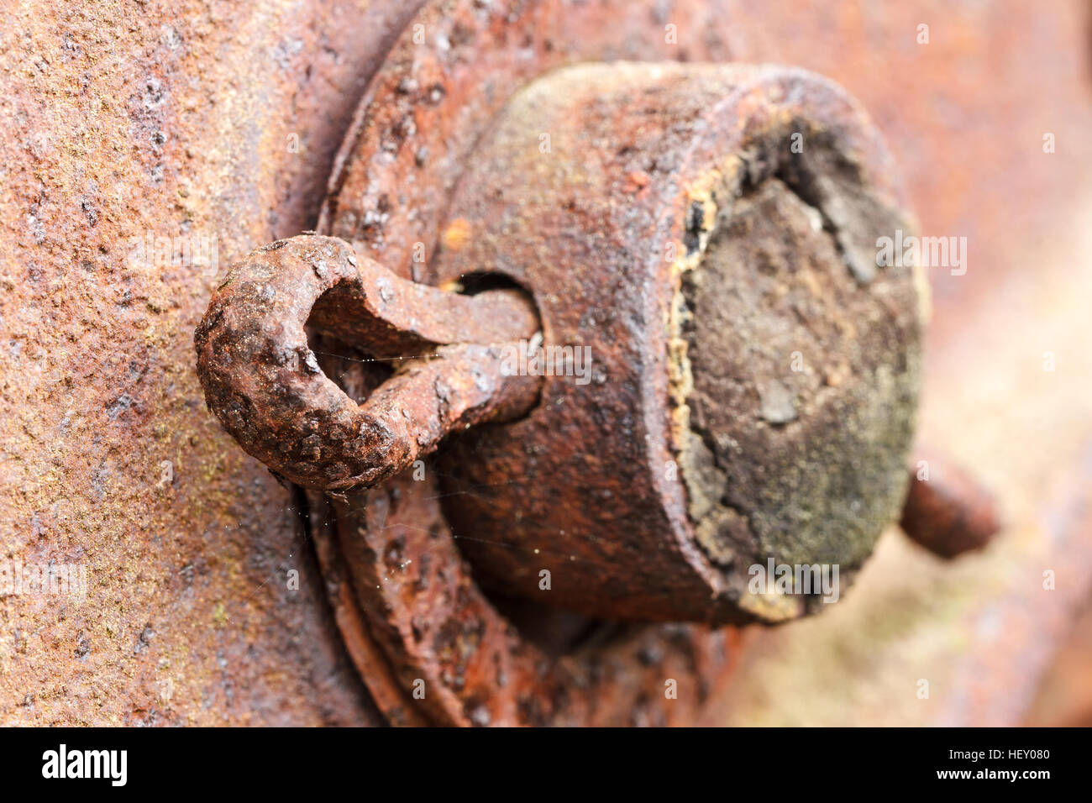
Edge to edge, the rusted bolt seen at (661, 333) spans 42 mm.
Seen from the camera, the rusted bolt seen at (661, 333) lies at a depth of 119 mm.
